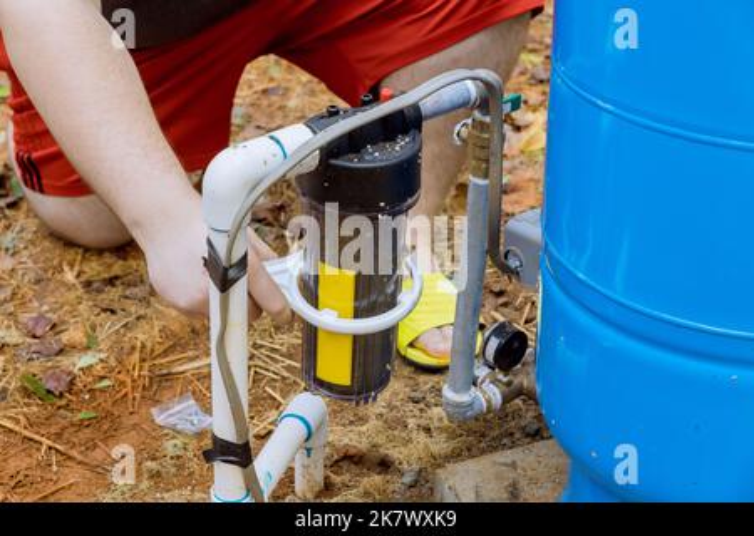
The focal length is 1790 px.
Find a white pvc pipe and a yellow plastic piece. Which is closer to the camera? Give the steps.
White pvc pipe: at (220, 220), depth ≈ 163.6 cm
Yellow plastic piece: at (329, 340), depth ≈ 186.2 cm
Compare the depths: 163.6 < 186.2
Closer: white pvc pipe
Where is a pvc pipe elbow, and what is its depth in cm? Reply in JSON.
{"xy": [247, 171], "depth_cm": 163.8}
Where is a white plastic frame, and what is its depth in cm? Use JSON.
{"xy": [330, 317], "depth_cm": 182.1}
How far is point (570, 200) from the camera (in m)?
1.772
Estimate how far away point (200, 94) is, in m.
2.569
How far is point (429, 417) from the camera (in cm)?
227.3
